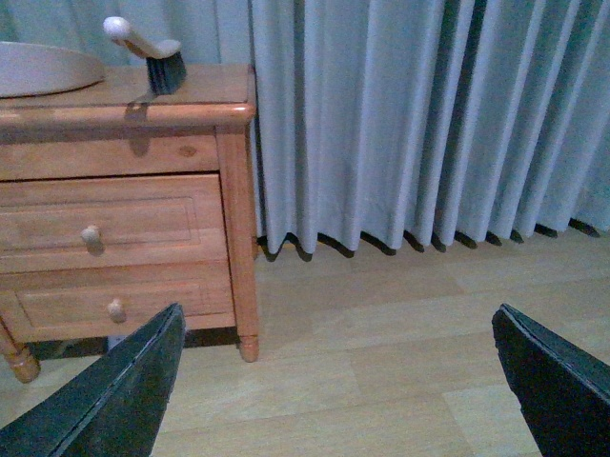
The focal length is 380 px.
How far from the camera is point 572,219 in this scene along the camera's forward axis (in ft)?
4.121

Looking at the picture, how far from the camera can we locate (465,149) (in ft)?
2.994

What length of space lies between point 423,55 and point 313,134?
28.5cm

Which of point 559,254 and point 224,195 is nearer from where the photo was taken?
point 224,195

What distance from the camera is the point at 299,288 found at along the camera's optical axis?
99.2 cm

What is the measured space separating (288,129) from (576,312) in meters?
0.819

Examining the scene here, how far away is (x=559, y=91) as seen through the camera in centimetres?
90.3

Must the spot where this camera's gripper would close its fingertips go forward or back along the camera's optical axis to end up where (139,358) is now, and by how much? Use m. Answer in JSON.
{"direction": "back", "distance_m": 0.022}

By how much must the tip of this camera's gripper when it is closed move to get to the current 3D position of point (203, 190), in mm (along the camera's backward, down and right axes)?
(-456, -84, -157)

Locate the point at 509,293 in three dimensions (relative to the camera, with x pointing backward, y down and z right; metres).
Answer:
(-0.971, 0.157, 0.526)

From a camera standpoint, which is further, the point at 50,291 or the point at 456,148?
the point at 456,148

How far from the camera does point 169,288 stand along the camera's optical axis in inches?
24.93

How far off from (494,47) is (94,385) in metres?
0.994

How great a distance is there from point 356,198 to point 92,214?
0.595 m

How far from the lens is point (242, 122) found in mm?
504

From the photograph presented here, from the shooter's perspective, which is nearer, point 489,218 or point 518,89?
point 518,89

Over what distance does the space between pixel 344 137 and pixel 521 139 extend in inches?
17.67

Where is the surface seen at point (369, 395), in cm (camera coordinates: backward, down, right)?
(-72.0, 31.0, 12.2)

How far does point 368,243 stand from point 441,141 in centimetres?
39.1

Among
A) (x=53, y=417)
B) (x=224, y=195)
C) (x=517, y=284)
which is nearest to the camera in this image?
(x=53, y=417)

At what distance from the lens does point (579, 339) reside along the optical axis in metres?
0.842

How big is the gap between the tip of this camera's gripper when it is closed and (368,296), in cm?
88.8

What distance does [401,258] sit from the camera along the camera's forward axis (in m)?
1.101

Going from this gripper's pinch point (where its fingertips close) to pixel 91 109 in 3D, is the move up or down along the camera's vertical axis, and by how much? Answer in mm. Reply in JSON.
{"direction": "up", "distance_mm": 179}

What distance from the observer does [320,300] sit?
95.1 centimetres

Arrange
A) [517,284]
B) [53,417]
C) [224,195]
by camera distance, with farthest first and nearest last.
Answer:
[517,284]
[224,195]
[53,417]

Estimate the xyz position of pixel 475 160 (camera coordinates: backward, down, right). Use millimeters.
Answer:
(-969, -186, 436)
